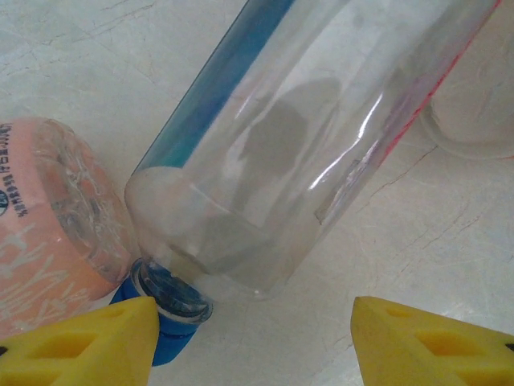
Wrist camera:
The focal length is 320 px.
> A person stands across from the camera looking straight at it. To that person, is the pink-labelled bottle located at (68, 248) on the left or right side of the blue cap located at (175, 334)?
right
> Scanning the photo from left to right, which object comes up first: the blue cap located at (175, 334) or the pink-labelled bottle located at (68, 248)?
the pink-labelled bottle
